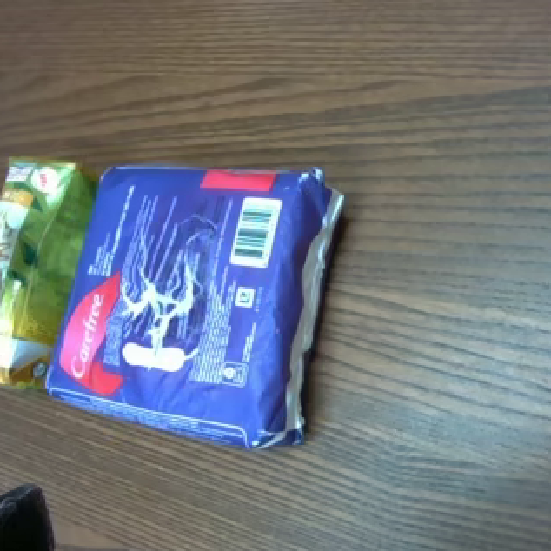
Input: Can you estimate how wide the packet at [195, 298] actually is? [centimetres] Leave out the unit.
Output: 12.2
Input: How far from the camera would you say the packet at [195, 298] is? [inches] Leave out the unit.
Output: 10.1
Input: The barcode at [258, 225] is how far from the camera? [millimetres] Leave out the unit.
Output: 258
